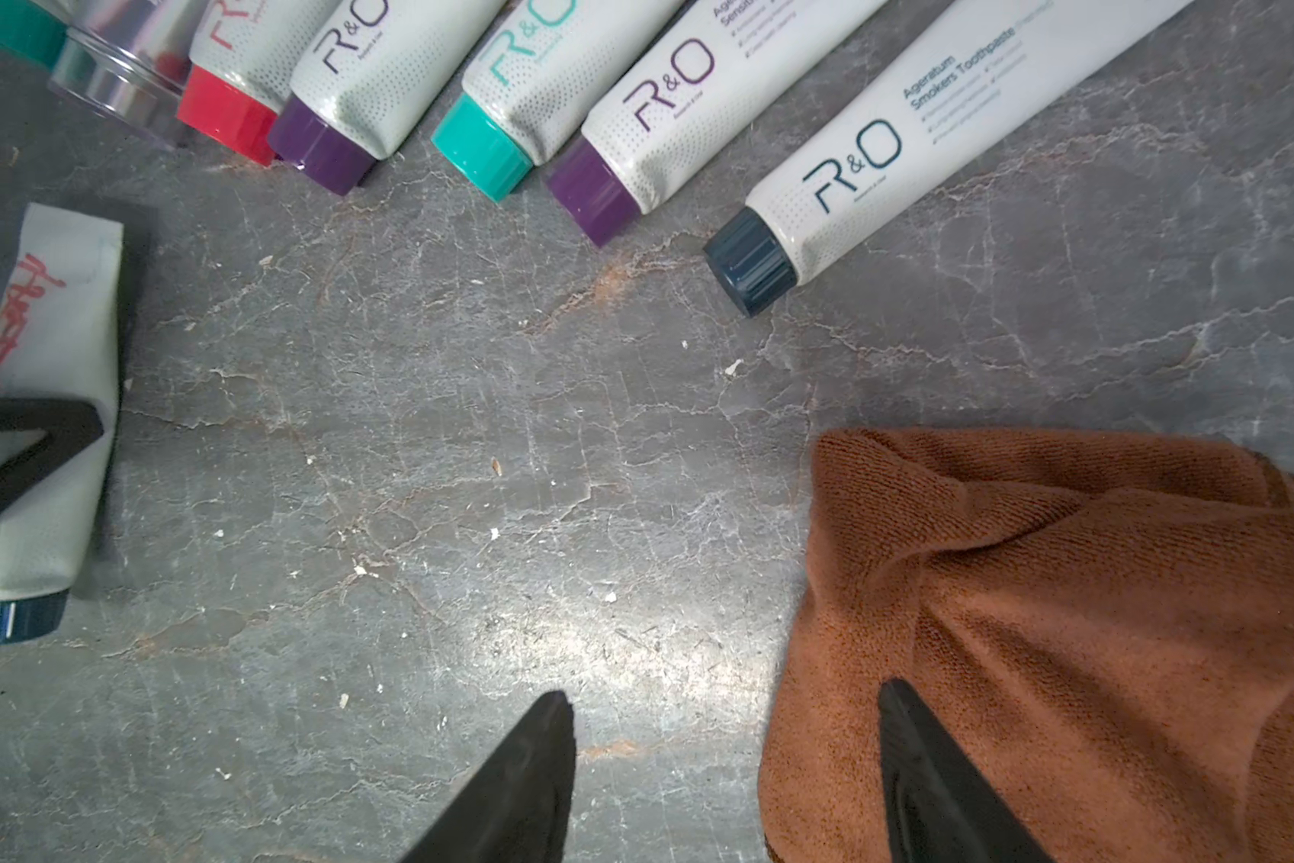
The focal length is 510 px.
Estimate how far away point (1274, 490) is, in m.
0.149
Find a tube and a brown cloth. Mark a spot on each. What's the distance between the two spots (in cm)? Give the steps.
Tube: at (999, 55), depth ≈ 15.0 cm
Brown cloth: at (1110, 593), depth ≈ 14.1 cm
Difference in the image plane ≈ 14.7 cm
Depth difference = 15.0 - 14.1 = 0.9 cm
Straight-line distance = √(difference in the image plane² + depth difference²) = √(14.7² + 0.9²) = 14.7 cm
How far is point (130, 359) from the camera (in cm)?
22.9
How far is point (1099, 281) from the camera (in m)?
0.167
